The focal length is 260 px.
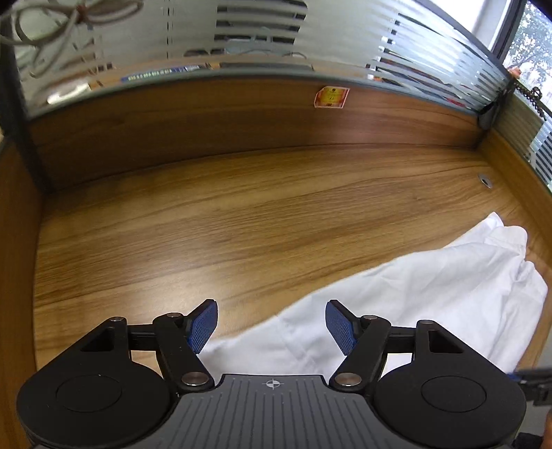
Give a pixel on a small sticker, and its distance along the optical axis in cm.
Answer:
[332,98], 38.9 cm

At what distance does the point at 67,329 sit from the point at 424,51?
0.740m

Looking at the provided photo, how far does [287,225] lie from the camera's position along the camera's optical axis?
13.02 inches

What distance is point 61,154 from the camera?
0.843ft

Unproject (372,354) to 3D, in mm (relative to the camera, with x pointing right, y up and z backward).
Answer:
(30, -39, -68)

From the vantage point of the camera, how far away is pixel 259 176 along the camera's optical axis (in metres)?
0.377

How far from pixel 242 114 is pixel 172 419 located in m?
0.387

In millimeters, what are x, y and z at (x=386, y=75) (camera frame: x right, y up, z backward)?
(214, 294, -412)

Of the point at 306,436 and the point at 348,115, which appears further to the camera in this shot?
the point at 348,115

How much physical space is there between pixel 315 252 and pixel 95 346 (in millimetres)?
273

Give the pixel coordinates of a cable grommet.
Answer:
(485, 180)

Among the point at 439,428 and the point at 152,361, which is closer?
the point at 439,428

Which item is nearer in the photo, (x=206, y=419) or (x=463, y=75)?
(x=206, y=419)

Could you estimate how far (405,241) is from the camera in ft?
1.178

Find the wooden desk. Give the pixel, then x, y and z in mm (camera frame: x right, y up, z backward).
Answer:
(241, 221), at (-43, 3, -321)

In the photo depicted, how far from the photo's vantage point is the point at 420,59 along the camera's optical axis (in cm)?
40.0

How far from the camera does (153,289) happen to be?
24.3 cm

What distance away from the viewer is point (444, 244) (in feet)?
1.235

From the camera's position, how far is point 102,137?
0.920 feet

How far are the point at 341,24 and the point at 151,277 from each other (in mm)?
439
